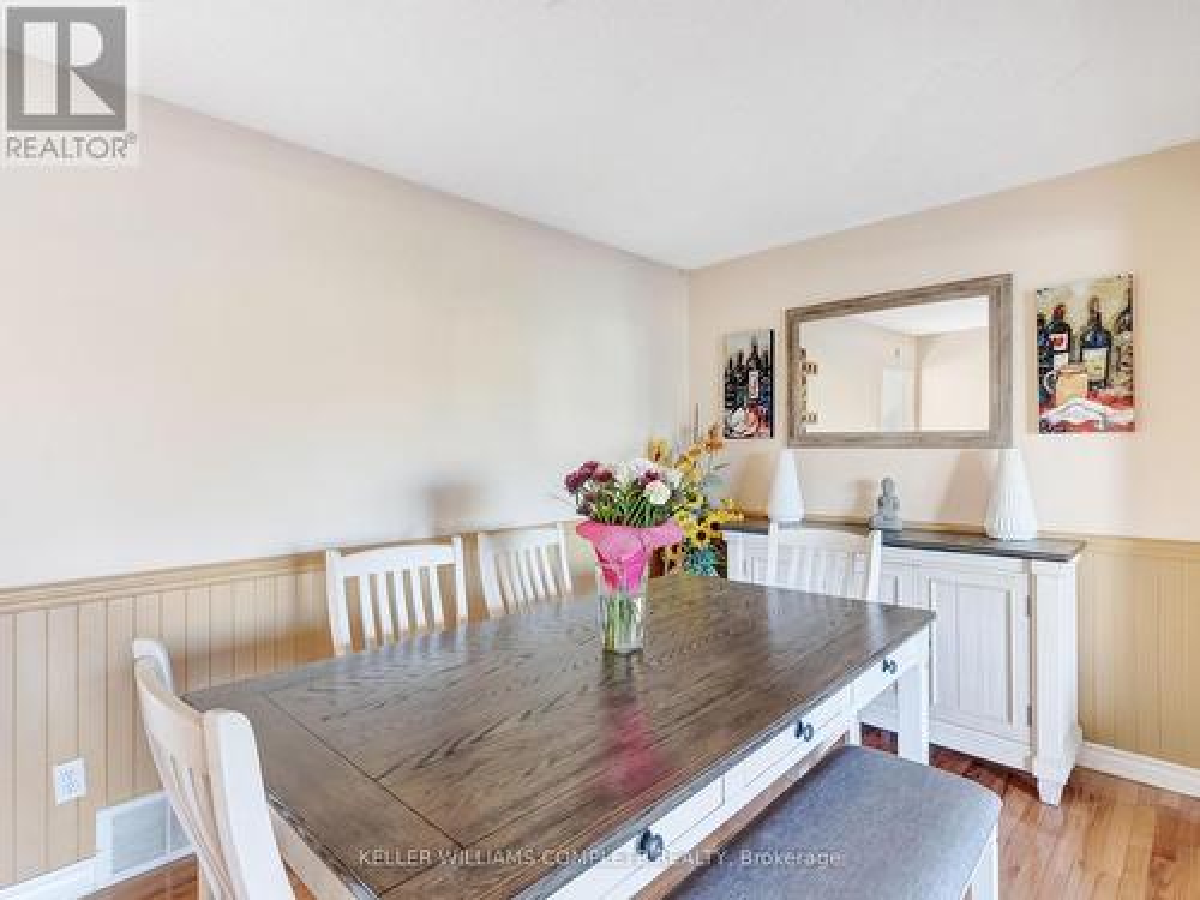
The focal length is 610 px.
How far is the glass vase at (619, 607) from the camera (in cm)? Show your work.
Edge pixels: (597, 570), (639, 649)
Physical span ≈ 21.3 cm
Span in the image = √((639 − 597)² + (649 − 570)²) = 89 px
Distance from the camera = focal length × physical span / span in the image = 610 × 21.3 / 89 = 146.0 cm
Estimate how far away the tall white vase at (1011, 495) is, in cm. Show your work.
Edge pixels: (1005, 449), (1013, 541)
Physical span ≈ 36.5 cm
Span in the image = √((1013 − 1005)² + (541 − 449)²) = 92 px
Distance from the camera = focal length × physical span / span in the image = 610 × 36.5 / 92 = 242.0 cm
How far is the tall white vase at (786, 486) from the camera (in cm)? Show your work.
Edge pixels: (786, 448), (786, 524)
Physical span ≈ 37.8 cm
Span in the image = 524 − 448 = 76 px
Distance from the camera = focal length × physical span / span in the image = 610 × 37.8 / 76 = 303.4 cm
